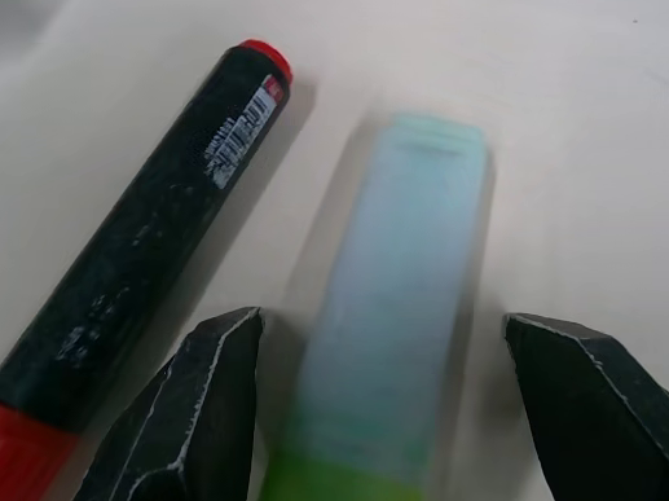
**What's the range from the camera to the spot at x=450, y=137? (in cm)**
12.1 cm

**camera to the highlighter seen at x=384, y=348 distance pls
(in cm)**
9.2 cm

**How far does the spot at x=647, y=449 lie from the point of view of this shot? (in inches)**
2.3 in

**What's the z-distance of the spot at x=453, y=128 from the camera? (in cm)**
12.4 cm

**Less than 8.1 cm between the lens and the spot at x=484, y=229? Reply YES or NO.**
NO

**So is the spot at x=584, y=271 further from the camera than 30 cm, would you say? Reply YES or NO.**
NO

